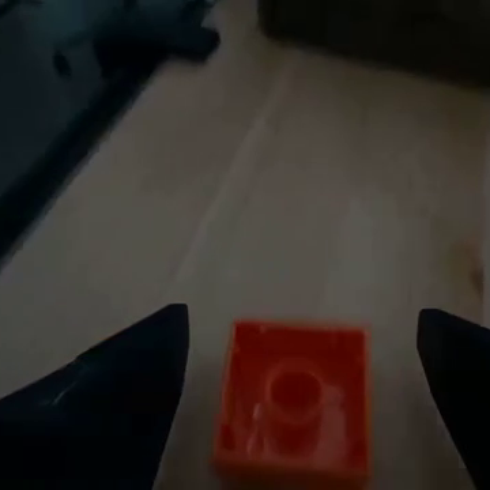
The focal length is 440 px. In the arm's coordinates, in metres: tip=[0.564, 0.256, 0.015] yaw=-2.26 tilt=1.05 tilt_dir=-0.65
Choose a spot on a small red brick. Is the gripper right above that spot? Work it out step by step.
Small red brick: pixel (291, 399)
Where the gripper would land: (308, 352)
Offset right in the picture ≈ -0.005 m
Offset up in the picture ≈ -0.020 m
Picture right, in the arm's axes = (cos(yaw), sin(yaw)) = (cos(-2.26), sin(-2.26)) = (-0.636, -0.772)
Picture up, in the arm's axes = (-sin(yaw), cos(yaw)) = (0.772, -0.636)
Move = offset right × picture right + offset up × picture up = -0.005 × (-0.636, -0.772) + (-0.020) × (0.772, -0.636) = (-0.012, 0.017) m
Target = tip + move = (0.564, 0.256) + (-0.012, 0.017) = (0.552, 0.273) m
Distance to move = √((-0.012)² + 0.017²) = 0.021 m
Lined up (within 0.02 m)? 0.021 ≥ 0.02, so no
